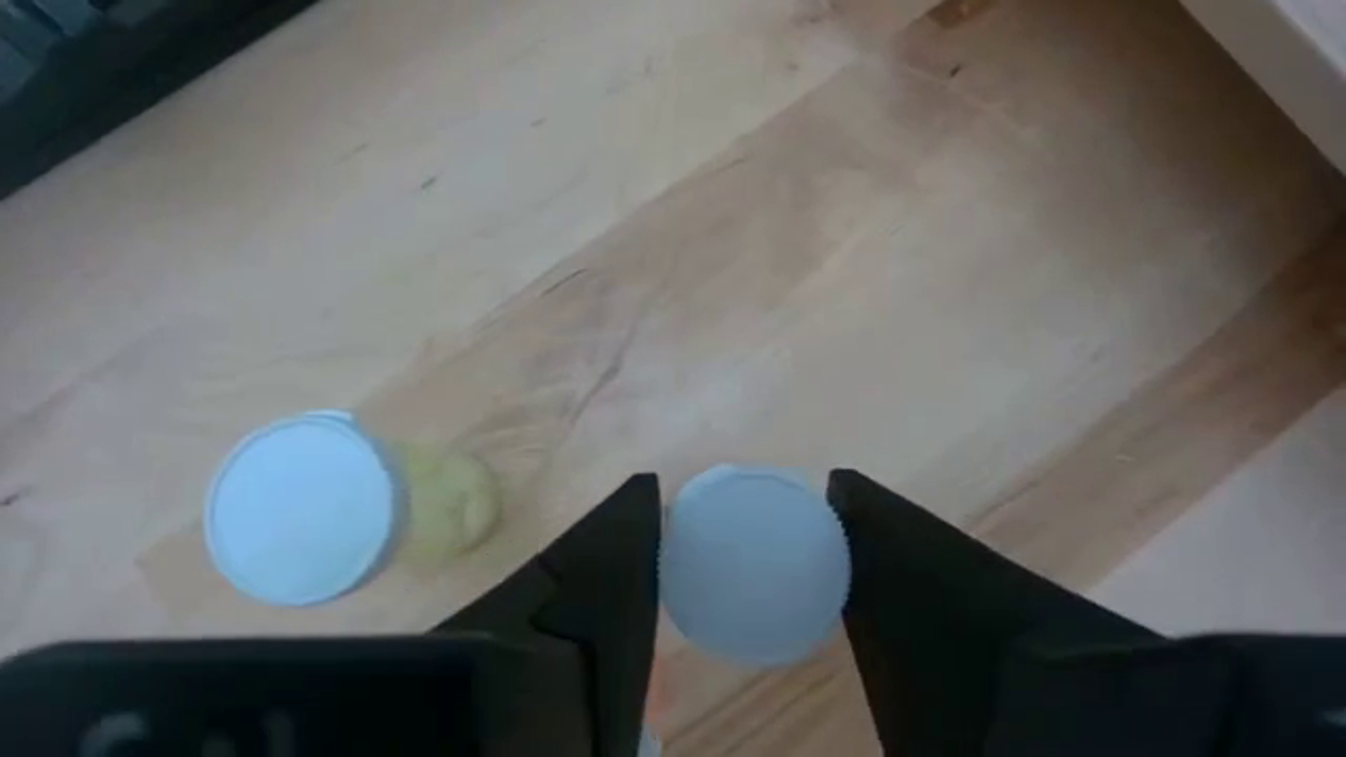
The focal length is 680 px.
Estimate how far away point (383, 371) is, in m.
0.158
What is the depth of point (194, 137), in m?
0.166
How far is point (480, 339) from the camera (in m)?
0.159
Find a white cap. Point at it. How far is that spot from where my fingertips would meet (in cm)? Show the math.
Where the fingertips would meet: at (743, 504), depth: about 11.0 cm
White cap: at (306, 490), depth: about 9.2 cm
Ahead = object depth - fingertip depth = 9.2 - 11.0 = -1.8 cm
Right of the fingertips: about -6.1 cm
Down from the fingertips: about -0.5 cm
Straight-line distance = sqrt(ahead^2 + right^2 + down^2) = sqrt((-1.8)^2 + (-6.1)^2 + (-0.5)^2) = 6.4 cm
